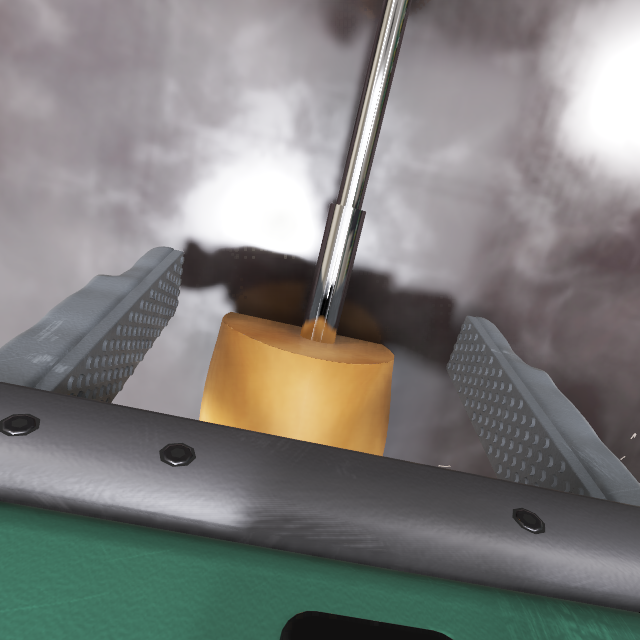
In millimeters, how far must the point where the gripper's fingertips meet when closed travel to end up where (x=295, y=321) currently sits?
25

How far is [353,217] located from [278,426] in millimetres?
76

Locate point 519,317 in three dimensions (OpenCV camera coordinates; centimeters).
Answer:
(8.4, -0.1, 21.0)

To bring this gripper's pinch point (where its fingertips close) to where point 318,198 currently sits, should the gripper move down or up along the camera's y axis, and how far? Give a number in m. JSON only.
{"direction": "up", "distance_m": 0.045}

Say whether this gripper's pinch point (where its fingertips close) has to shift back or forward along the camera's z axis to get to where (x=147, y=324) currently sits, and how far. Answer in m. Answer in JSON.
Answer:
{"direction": "back", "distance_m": 0.038}

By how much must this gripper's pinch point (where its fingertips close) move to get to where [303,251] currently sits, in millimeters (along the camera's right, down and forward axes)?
(-7, -25, 15)

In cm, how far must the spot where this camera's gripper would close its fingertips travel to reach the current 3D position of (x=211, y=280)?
5.0

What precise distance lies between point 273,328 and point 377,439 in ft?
0.187

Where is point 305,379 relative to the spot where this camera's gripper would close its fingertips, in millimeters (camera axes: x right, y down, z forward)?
(-5, 21, -31)

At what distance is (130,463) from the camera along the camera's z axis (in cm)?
6.3

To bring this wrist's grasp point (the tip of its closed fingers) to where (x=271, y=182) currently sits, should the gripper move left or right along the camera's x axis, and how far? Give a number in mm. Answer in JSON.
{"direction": "left", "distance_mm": 19}

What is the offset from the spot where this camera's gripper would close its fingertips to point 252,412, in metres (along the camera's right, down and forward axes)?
(-0.024, 0.034, -0.017)

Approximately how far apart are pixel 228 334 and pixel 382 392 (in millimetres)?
58

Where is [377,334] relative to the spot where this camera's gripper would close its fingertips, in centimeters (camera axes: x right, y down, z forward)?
(2.4, 0.9, 2.4)

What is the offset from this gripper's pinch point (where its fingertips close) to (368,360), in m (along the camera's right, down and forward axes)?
(0.016, 0.016, -0.021)

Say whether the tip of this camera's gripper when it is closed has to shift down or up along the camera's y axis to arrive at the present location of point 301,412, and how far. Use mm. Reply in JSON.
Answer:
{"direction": "down", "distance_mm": 33}

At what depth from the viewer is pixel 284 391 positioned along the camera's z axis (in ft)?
0.523

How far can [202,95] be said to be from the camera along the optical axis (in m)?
0.185

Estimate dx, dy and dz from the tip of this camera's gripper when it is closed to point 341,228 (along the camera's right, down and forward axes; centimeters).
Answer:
(0.7, -2.9, -1.5)

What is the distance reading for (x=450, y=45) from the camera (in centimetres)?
18.3
